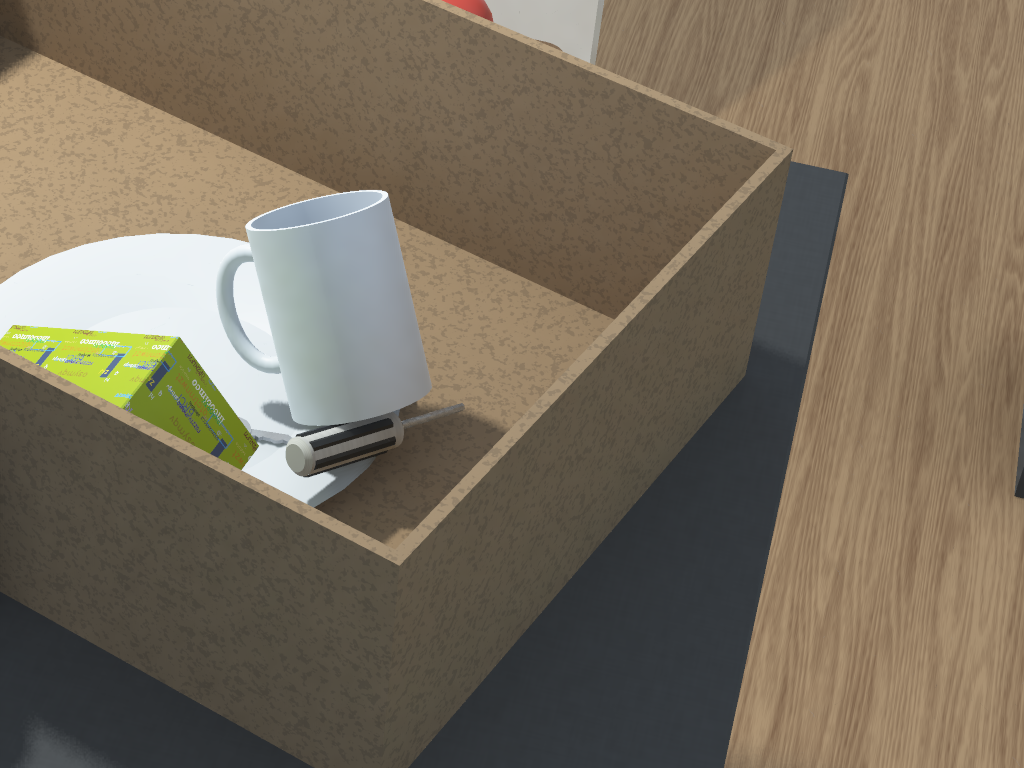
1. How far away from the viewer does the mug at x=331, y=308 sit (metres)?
1.31 meters.
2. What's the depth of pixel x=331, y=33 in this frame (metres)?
1.49 meters.
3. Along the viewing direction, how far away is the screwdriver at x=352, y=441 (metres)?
1.32 meters.
